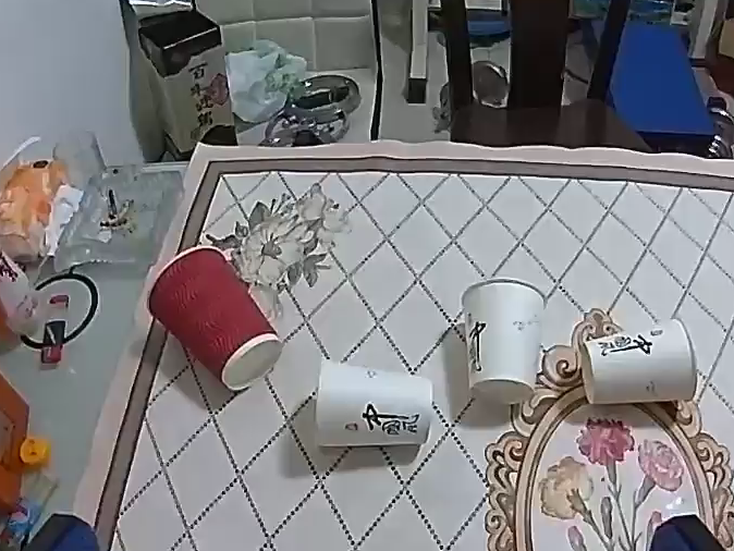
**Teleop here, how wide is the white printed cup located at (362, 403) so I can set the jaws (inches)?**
2.4

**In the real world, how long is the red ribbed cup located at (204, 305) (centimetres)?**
13.2

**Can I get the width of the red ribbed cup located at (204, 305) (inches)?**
3.0

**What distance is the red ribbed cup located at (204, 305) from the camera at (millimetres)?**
569

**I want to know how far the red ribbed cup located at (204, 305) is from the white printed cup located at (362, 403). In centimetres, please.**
16.8

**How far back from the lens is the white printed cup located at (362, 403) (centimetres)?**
51.1

